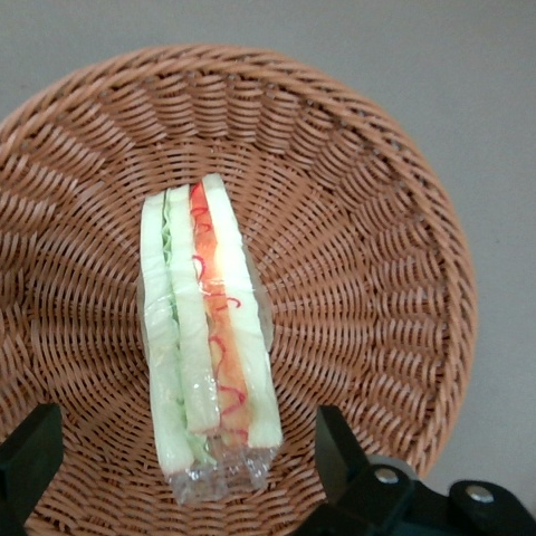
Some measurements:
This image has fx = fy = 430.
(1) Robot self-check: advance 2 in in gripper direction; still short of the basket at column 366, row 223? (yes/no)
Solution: yes
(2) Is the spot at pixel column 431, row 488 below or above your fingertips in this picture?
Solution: below
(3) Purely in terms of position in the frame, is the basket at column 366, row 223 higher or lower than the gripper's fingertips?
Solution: higher
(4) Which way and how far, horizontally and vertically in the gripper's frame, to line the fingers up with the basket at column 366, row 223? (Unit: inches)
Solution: 3.9 in to the right, 2.6 in up
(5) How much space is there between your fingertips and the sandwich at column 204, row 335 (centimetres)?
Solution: 3.0 cm
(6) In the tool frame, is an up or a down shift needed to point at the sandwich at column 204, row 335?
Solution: up
